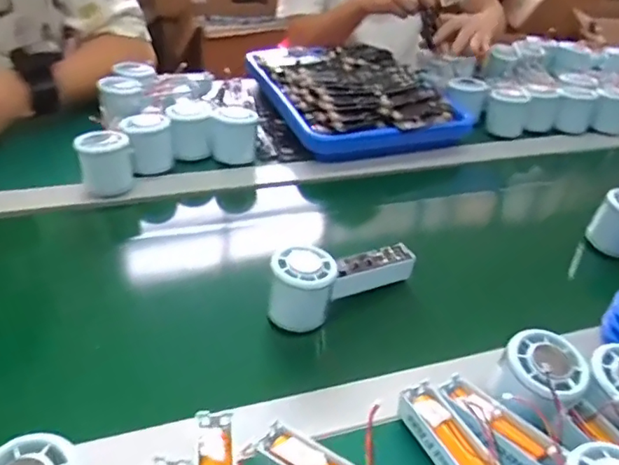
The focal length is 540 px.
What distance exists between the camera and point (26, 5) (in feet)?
2.602

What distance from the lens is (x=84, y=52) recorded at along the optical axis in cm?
84.8

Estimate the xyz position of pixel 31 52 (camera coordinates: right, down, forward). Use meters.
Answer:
(-0.340, -0.221, 0.658)

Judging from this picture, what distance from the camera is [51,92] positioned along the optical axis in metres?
0.715

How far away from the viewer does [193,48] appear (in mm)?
2298

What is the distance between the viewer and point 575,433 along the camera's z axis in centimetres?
37.8

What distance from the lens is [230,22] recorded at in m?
2.596

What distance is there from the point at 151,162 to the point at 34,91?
0.659 feet

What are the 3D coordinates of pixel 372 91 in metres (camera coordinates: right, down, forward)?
(0.091, -0.205, 0.781)

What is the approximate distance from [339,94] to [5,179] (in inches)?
19.64

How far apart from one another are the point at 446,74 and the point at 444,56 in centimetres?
3.8

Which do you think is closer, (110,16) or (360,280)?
(360,280)

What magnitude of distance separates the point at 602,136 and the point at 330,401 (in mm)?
699

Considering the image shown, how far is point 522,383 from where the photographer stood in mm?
385

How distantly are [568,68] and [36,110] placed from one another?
36.22 inches

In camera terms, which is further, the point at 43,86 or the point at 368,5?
the point at 368,5

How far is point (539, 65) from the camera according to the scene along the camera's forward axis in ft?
3.171

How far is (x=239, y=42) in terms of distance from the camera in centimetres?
233.8

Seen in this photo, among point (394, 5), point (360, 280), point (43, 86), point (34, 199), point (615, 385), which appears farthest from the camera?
point (394, 5)

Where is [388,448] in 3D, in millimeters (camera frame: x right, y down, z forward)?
(61, 165, 412)

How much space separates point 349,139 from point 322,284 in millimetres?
301

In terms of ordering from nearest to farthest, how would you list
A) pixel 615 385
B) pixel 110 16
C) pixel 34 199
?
pixel 615 385 → pixel 34 199 → pixel 110 16

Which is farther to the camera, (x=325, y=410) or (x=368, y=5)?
(x=368, y=5)
